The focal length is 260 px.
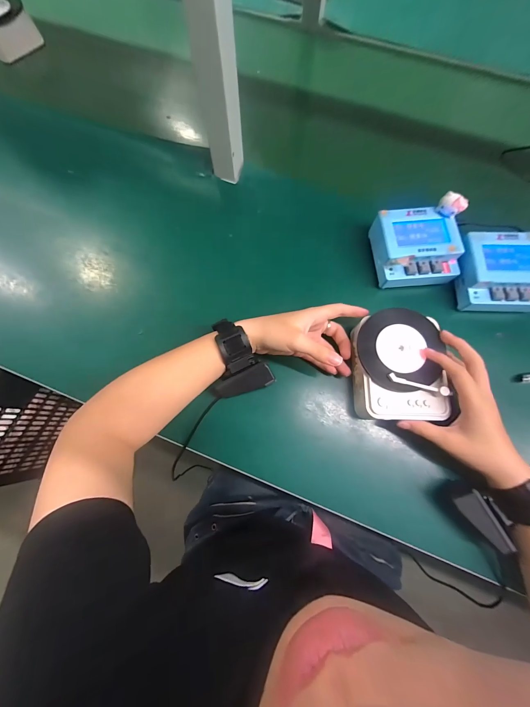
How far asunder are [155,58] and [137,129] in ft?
0.576

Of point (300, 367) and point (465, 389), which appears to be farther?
point (300, 367)

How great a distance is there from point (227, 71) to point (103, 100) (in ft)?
2.240

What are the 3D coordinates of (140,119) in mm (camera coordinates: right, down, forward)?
(-377, -709, 798)

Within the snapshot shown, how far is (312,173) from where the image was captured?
0.728 meters

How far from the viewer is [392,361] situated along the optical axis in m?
0.309

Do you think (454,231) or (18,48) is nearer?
(454,231)

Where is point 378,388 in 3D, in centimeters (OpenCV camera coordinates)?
(13.0, 4.0, 30.2)

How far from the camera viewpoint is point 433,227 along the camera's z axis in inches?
14.20

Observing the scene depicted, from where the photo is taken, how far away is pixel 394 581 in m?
0.411

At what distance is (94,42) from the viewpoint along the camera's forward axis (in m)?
0.640

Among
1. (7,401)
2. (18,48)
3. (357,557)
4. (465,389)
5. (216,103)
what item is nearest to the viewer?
(465,389)

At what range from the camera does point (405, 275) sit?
0.360 m

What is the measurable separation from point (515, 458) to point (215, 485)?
442 millimetres

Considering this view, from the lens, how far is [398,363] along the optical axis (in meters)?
0.308

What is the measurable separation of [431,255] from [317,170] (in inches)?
20.58

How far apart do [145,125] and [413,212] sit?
890mm

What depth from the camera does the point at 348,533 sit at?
1.314 feet

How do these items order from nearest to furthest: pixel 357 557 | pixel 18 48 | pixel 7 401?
pixel 357 557
pixel 18 48
pixel 7 401

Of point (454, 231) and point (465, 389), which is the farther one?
point (454, 231)

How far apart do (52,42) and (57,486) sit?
960 mm

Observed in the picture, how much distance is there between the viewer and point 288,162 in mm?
749

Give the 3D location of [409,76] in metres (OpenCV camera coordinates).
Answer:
(0.304, -0.582, 0.554)
